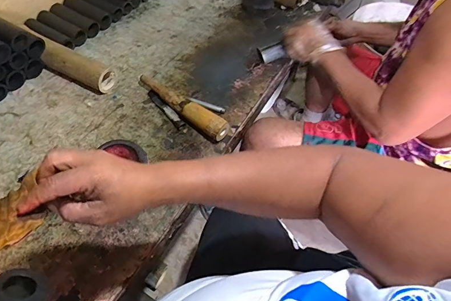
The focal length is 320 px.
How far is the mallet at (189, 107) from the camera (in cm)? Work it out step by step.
Opposite edges: (139, 78), (226, 136)
Actual size parallel to the image plane ≈ 26.4 cm
Size in pixels = √((226 - 139)² + (136 - 78)²) = 105 px
Depth = focal length · actual size / size in pixels = 320 · 26.4 / 105 = 80.5 cm
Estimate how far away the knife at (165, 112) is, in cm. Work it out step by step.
Opposite edges: (148, 91), (184, 128)
Actual size parallel to the image plane ≈ 13.1 cm
Size in pixels = √((184 - 148)² + (128 - 91)²) = 52 px
Depth = focal length · actual size / size in pixels = 320 · 13.1 / 52 = 80.6 cm
